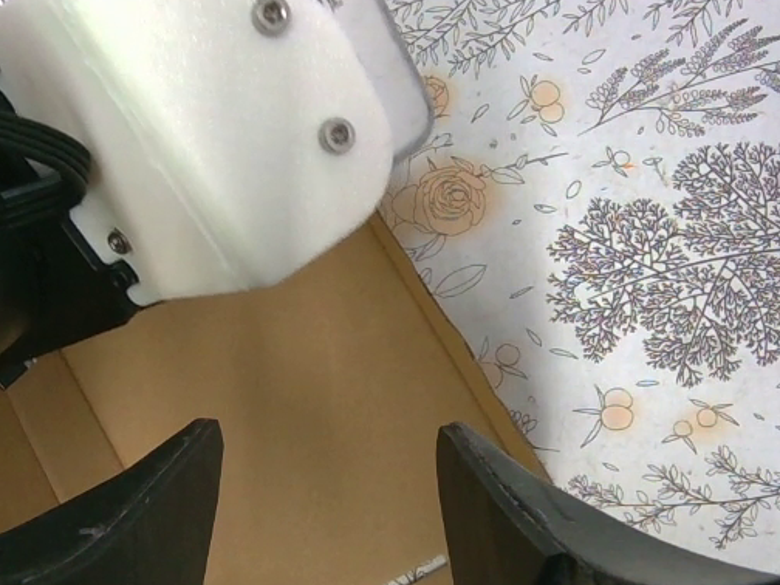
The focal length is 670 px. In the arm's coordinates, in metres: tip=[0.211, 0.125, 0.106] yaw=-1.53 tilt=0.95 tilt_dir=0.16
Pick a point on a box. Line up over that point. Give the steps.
Box: pixel (327, 364)
Where the gripper would land: (376, 421)
Error right in the image ≈ -0.019 m
Error up in the image ≈ 0.021 m
Image right, in the arm's axes = (cos(yaw), sin(yaw)) = (cos(-1.53), sin(-1.53)) = (0.041, -0.999)
Image up, in the arm's axes = (-sin(yaw), cos(yaw)) = (0.999, 0.041)
Move = error right × image right + error up × image up = -0.019 × (0.041, -0.999) + 0.021 × (0.999, 0.041) = (0.020, 0.020) m
Goal = tip + move = (0.211, 0.125) + (0.020, 0.020) = (0.231, 0.145) m
Distance to move = √(0.020² + 0.020²) = 0.028 m
Lined up already (within 0.02 m)? 0.028 ≥ 0.02, so no
